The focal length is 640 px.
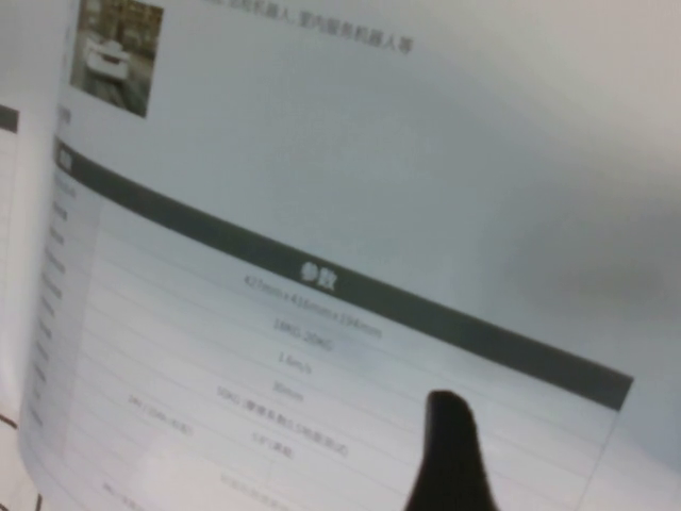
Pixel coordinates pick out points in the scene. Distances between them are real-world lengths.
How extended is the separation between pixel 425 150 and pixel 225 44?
0.200ft

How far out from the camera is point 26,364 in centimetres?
23.0

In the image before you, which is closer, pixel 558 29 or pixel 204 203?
pixel 558 29

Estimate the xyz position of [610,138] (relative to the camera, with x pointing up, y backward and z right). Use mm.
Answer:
(25, -125, 52)

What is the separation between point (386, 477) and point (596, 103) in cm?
9.7

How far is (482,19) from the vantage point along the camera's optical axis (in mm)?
133

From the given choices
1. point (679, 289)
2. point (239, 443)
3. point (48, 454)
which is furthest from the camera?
point (48, 454)

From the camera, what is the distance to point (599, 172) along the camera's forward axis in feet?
0.415

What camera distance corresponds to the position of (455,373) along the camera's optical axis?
0.146m

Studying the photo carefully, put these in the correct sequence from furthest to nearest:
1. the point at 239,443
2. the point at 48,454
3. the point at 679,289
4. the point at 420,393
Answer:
the point at 48,454 → the point at 239,443 → the point at 420,393 → the point at 679,289

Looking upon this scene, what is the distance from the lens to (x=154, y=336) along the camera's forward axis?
18.8 centimetres

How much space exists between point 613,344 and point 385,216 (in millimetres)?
55

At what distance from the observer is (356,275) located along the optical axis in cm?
15.5

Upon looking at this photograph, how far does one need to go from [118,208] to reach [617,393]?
140mm

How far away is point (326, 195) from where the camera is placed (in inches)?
6.13

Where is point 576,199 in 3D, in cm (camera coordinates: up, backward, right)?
(1.4, -12.9, 4.7)

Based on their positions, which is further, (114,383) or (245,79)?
(114,383)

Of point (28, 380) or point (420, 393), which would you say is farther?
point (28, 380)

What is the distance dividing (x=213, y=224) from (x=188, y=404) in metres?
0.053

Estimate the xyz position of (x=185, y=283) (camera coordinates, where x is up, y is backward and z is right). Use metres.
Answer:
(-0.004, -0.181, -0.043)

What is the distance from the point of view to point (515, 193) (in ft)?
0.442

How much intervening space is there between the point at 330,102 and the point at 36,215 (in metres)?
0.121

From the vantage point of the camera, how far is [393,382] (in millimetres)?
154
